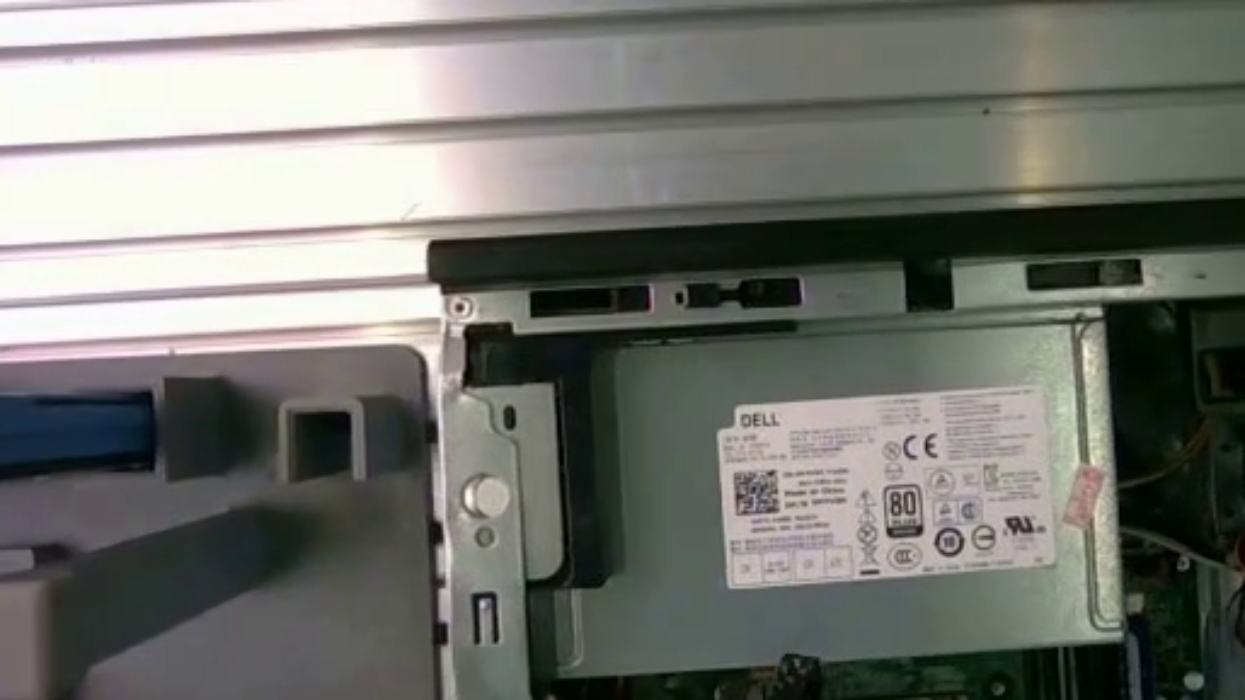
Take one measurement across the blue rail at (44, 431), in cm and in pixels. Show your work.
True size ≈ 2.4 cm
Edge pixels: (44, 397), (45, 477)
Size in pixels = √((45 - 44)² + (477 - 397)²) = 80 px
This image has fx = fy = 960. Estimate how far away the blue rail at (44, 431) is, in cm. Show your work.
Depth = focal length · true size / size in pixels = 960 · 2.4 / 80 = 28.8 cm
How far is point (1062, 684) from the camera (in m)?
0.360
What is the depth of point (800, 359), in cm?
22.3
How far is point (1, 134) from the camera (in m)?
0.379
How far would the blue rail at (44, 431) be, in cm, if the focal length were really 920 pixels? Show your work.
Depth = focal length · true size / size in pixels = 920 · 2.4 / 80 = 27.6 cm
